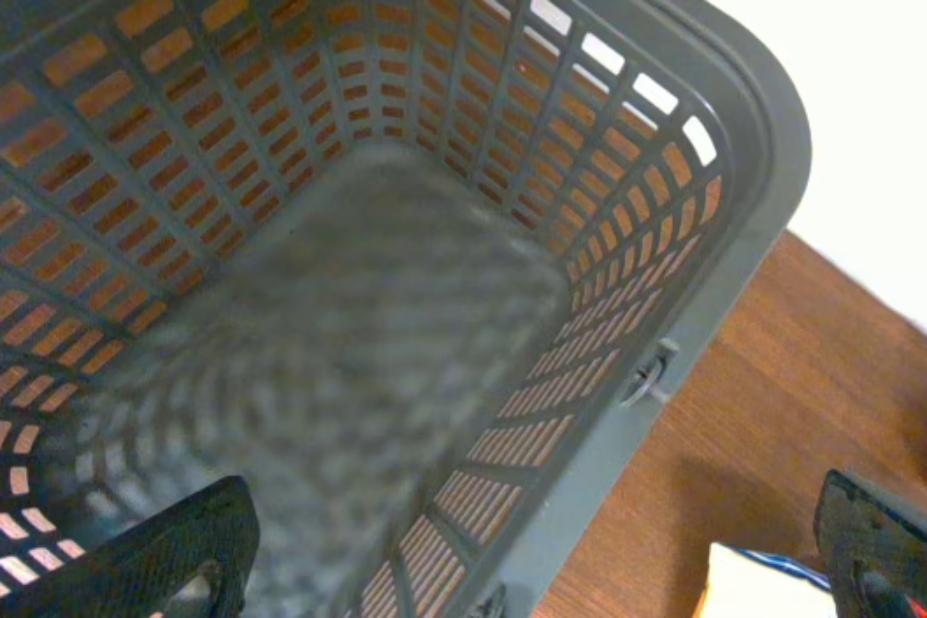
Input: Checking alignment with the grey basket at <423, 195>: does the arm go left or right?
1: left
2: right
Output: 1: left
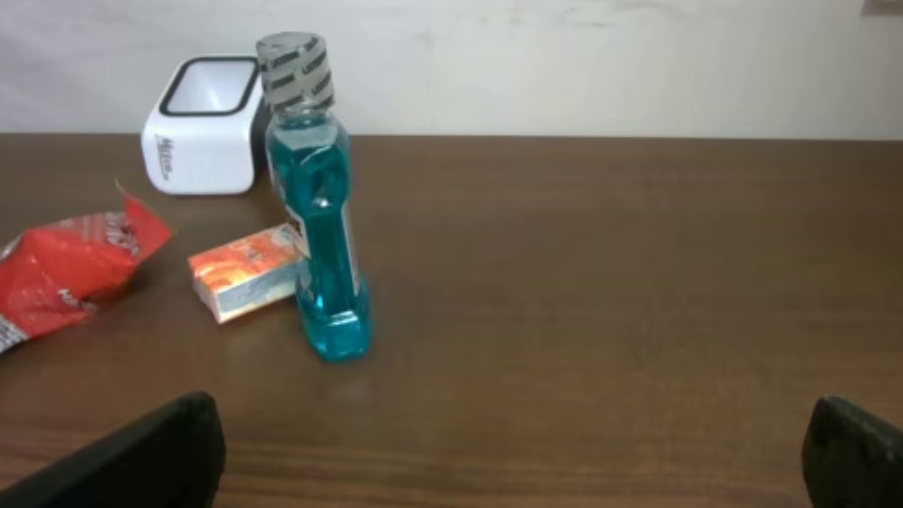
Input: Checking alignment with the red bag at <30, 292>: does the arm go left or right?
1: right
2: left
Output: 2: left
